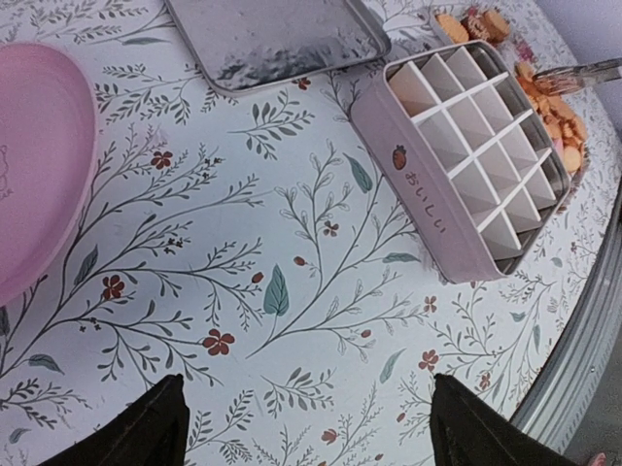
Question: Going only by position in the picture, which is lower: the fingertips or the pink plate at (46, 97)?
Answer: the fingertips

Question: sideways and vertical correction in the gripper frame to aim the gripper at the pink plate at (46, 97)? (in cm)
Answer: left 19.2; up 9.8

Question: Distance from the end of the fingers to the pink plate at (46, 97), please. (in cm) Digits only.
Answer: 25.5

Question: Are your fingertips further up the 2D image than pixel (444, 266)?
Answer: no

